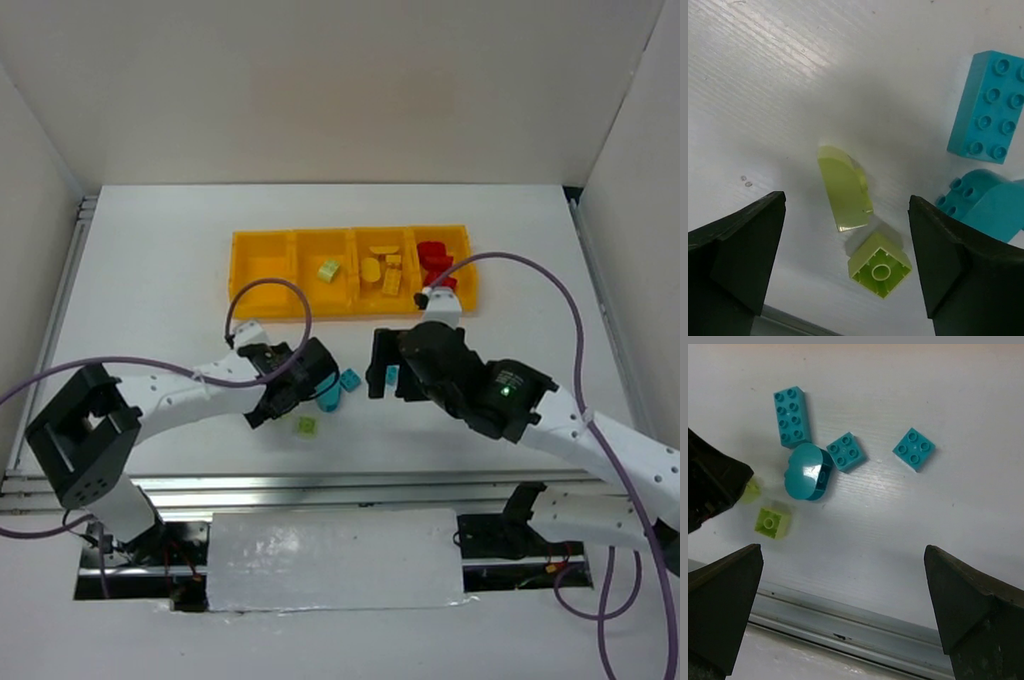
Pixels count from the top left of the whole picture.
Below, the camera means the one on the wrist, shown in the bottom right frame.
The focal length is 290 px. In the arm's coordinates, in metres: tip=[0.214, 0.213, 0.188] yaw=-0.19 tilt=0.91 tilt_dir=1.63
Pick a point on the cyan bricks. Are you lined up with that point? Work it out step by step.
Cyan bricks: pixel (805, 473)
Going straight down, the gripper lands at: (896, 533)
Offset right in the picture ≈ -0.094 m
Offset up in the picture ≈ 0.064 m
Picture right, in the arm's axes = (cos(yaw), sin(yaw)) = (cos(-0.19), sin(-0.19)) = (0.982, -0.189)
Picture up, in the arm's axes = (-sin(yaw), cos(yaw)) = (0.189, 0.982)
Move = offset right * picture right + offset up * picture up = -0.094 * (0.982, -0.189) + 0.064 * (0.189, 0.982) = (-0.080, 0.081) m
Goal = tip + move = (0.214, 0.213) + (-0.080, 0.081) = (0.134, 0.294) m
Length of the move = sqrt((-0.080)^2 + 0.081^2) = 0.114 m
Lined up (within 0.02 m)? 0.114 >= 0.02, so no
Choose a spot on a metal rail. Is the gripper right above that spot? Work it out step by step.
Metal rail: pixel (854, 622)
Going straight down, the gripper lands at: (896, 533)
Offset right in the picture ≈ -0.053 m
Offset up in the picture ≈ -0.110 m
Picture right, in the arm's axes = (cos(yaw), sin(yaw)) = (cos(-0.19), sin(-0.19)) = (0.982, -0.189)
Picture up, in the arm's axes = (-sin(yaw), cos(yaw)) = (0.189, 0.982)
Move = offset right * picture right + offset up * picture up = -0.053 * (0.982, -0.189) + (-0.110) * (0.189, 0.982) = (-0.073, -0.098) m
Goal = tip + move = (0.214, 0.213) + (-0.073, -0.098) = (0.141, 0.115) m
Length of the move = sqrt((-0.073)^2 + (-0.098)^2) = 0.122 m
Lined up (within 0.02 m)? 0.122 >= 0.02, so no
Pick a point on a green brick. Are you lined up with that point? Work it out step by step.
Green brick: pixel (773, 522)
Going straight down, the gripper lands at: (896, 533)
Offset right in the picture ≈ -0.141 m
Offset up in the picture ≈ 0.012 m
Picture right, in the arm's axes = (cos(yaw), sin(yaw)) = (cos(-0.19), sin(-0.19)) = (0.982, -0.189)
Picture up, in the arm's axes = (-sin(yaw), cos(yaw)) = (0.189, 0.982)
Move = offset right * picture right + offset up * picture up = -0.141 * (0.982, -0.189) + 0.012 * (0.189, 0.982) = (-0.136, 0.038) m
Goal = tip + move = (0.214, 0.213) + (-0.136, 0.038) = (0.078, 0.251) m
Length of the move = sqrt((-0.136)^2 + 0.038^2) = 0.141 m
Lined up (within 0.02 m)? 0.141 >= 0.02, so no
